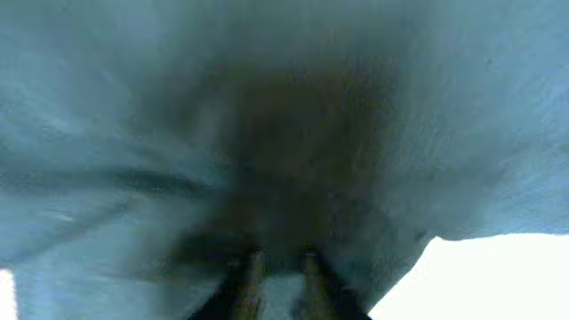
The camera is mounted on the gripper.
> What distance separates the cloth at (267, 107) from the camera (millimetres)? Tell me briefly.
Looks like 89mm.
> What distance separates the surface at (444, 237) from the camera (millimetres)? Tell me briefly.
Looks like 98mm.
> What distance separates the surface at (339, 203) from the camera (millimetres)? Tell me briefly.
Looks like 97mm.
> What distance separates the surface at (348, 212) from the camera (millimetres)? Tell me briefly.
Looks like 98mm.
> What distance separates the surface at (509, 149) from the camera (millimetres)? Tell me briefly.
Looks like 86mm.
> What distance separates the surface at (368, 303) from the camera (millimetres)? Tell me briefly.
Looks like 108mm.
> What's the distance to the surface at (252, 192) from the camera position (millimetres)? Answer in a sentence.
Its depth is about 99mm.
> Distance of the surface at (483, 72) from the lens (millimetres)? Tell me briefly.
Close to 79mm.
